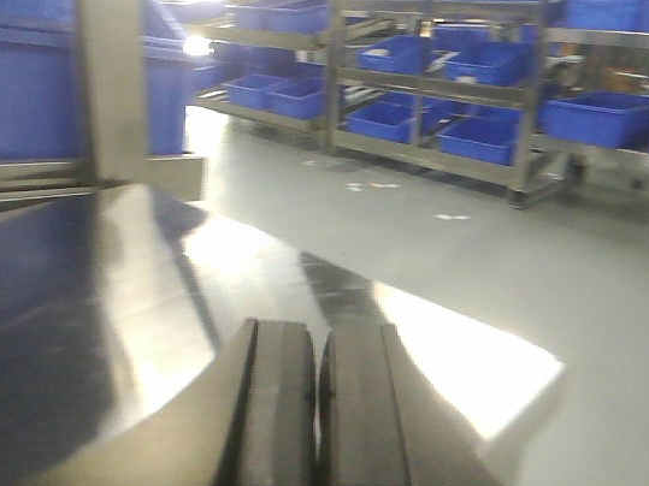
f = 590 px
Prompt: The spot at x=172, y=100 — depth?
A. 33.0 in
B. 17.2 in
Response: A. 33.0 in

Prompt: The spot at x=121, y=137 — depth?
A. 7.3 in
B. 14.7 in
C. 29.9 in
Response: C. 29.9 in

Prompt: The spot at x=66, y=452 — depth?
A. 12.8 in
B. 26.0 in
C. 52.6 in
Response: A. 12.8 in

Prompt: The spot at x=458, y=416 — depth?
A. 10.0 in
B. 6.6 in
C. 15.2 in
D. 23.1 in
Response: C. 15.2 in

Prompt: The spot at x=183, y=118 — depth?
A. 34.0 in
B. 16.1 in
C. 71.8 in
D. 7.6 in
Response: A. 34.0 in

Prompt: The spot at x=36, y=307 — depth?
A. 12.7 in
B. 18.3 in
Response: B. 18.3 in

